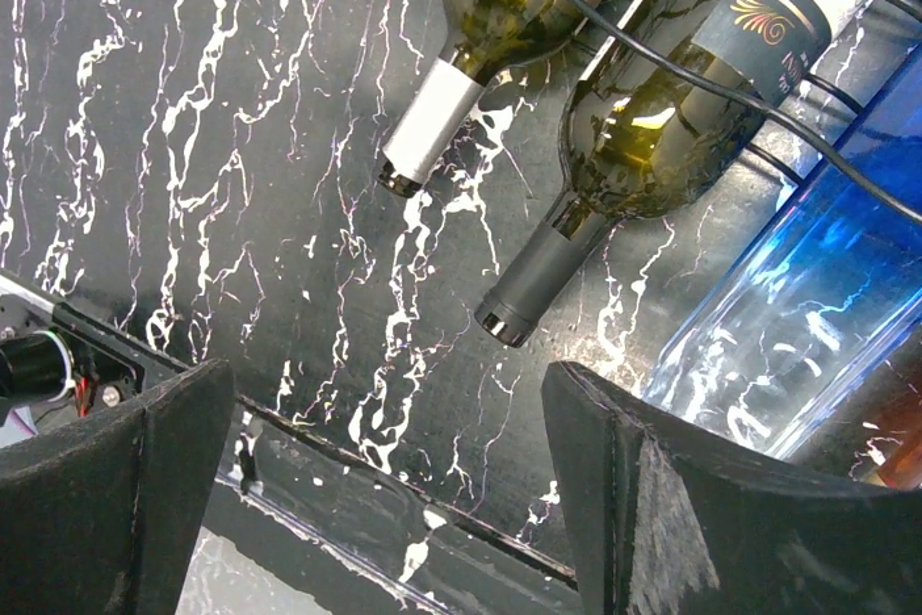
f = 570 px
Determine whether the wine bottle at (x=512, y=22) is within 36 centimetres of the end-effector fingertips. Yes.
